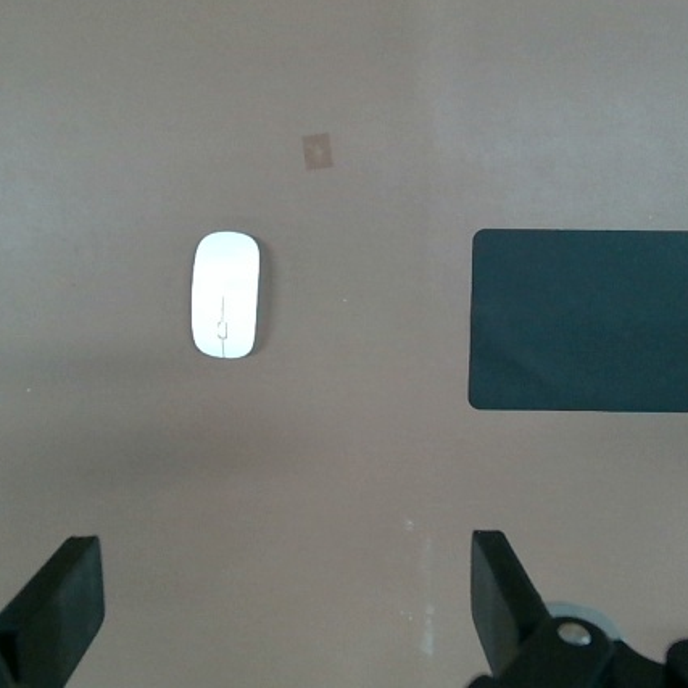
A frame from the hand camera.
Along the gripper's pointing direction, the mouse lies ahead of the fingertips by 0.394m.
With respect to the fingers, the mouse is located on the left.
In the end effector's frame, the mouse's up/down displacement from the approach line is 0.059m up.
